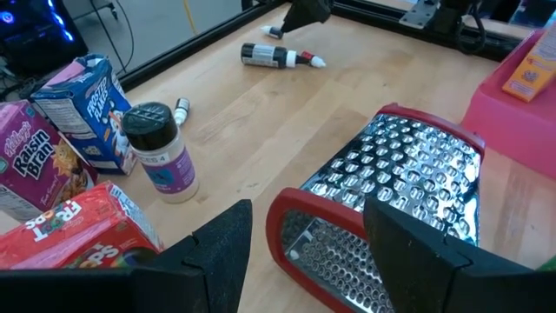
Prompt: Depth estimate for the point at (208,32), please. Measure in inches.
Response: 21.9 inches

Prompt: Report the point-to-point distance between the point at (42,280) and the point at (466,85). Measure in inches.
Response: 22.1 inches

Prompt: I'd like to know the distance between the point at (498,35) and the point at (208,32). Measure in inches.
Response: 22.3 inches

